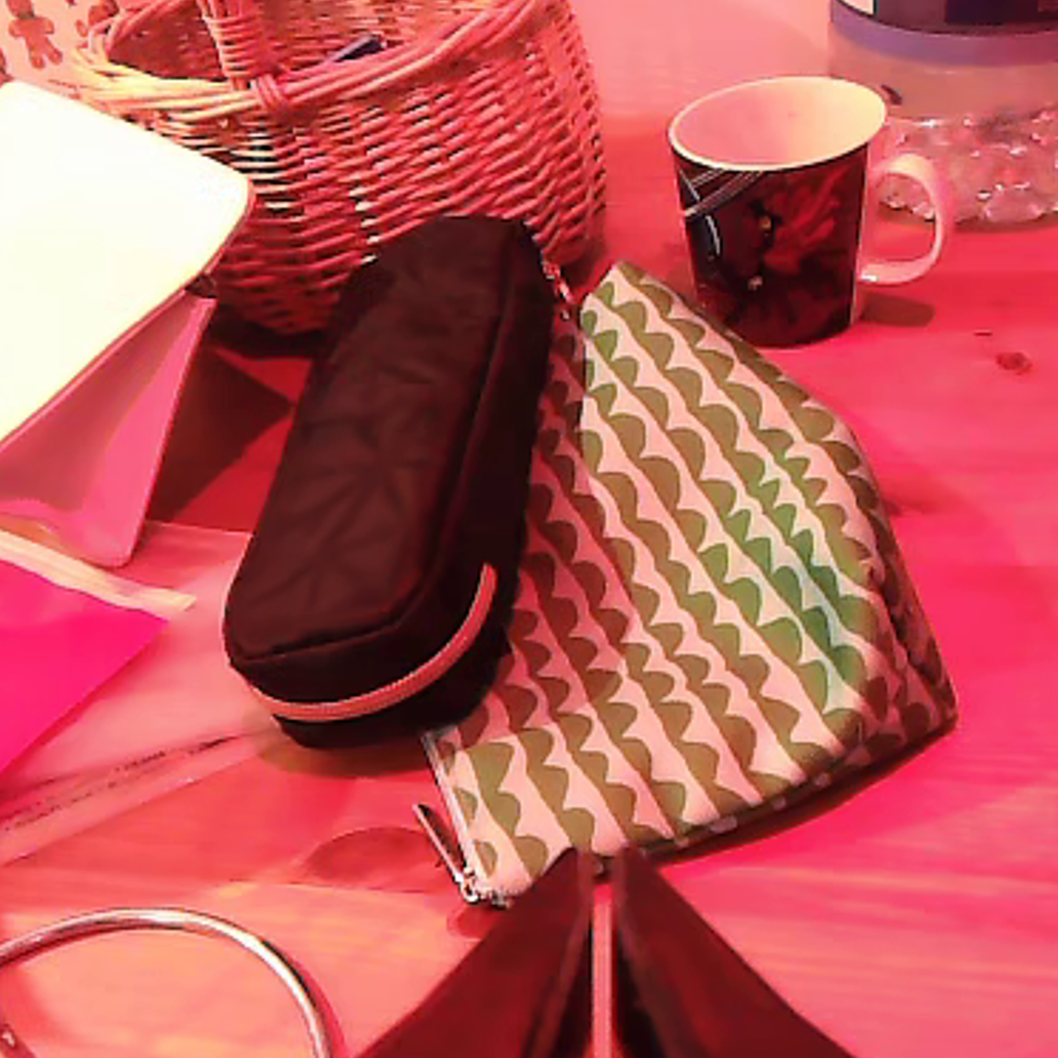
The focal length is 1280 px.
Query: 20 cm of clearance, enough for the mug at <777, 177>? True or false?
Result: true
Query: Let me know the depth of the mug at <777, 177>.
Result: 46.7 cm, roughly.
